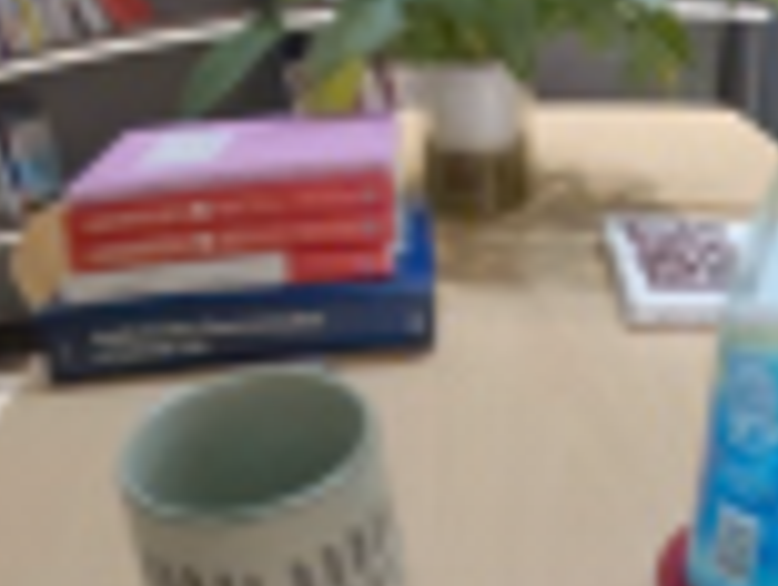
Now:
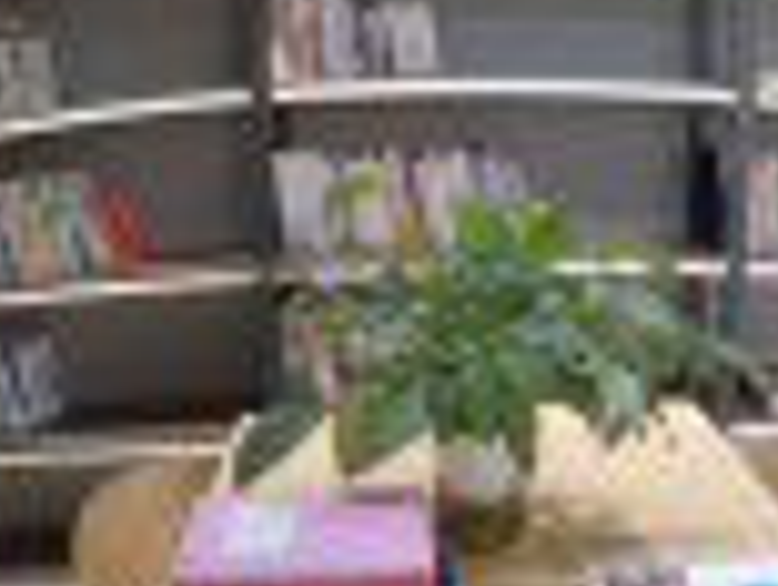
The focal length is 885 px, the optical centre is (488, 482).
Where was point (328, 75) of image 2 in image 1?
out of view
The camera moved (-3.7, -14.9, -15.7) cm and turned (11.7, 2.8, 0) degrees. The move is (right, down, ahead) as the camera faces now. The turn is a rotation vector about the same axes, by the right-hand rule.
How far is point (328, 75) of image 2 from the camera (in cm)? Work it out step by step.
Same point in image 1: out of view, so can't triangulate
Depth by eye ≈ 184.5 cm
